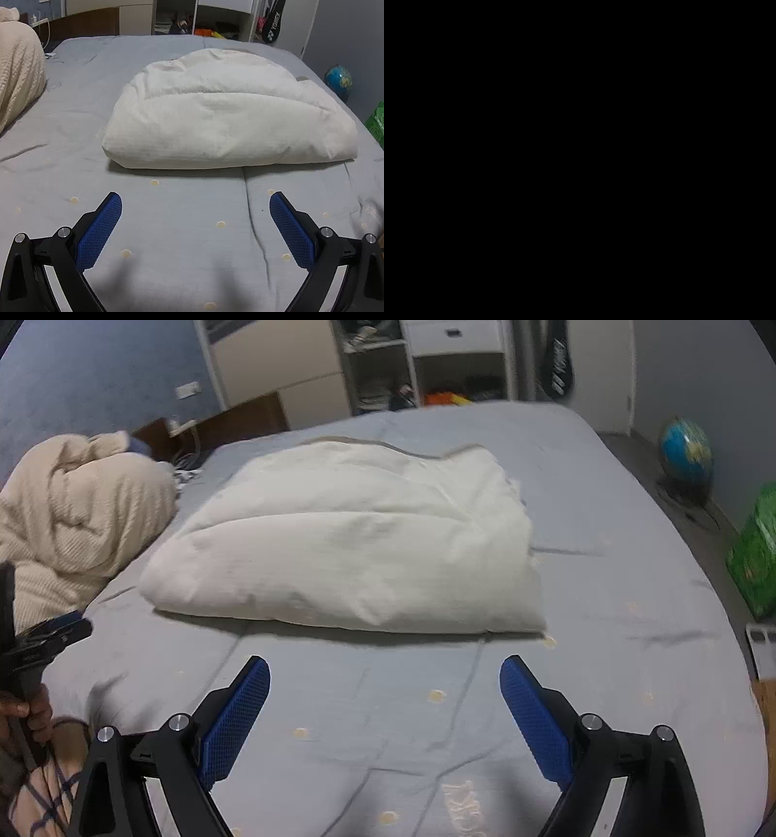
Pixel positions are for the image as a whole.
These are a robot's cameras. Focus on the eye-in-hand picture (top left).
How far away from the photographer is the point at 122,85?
0.51 m

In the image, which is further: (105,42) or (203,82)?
(105,42)

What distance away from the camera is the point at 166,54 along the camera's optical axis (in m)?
0.70

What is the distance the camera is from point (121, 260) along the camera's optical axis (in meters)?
0.17

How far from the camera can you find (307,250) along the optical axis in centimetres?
6.2

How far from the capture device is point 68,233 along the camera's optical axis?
0.213 feet

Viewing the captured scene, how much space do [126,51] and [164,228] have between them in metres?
0.82

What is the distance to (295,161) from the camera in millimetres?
280

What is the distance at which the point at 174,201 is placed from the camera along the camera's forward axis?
0.23 m

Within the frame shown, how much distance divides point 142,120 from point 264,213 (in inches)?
8.70

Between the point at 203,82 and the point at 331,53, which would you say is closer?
the point at 203,82

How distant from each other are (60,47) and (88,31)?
221 millimetres

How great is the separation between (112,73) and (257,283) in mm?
699

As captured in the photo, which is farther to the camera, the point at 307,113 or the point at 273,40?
the point at 273,40

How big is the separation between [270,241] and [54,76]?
881 millimetres

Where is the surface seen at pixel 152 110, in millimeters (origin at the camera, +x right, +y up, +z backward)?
(-60, 67, -262)

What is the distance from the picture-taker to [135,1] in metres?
1.08

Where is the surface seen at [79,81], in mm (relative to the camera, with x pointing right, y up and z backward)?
(-408, 260, -528)

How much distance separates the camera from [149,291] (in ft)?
0.52

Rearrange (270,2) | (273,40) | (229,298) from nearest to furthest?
(229,298) < (270,2) < (273,40)

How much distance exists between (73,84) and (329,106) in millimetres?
768

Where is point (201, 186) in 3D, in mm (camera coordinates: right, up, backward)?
(13, -43, -257)

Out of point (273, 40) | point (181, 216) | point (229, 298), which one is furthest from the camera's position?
point (273, 40)
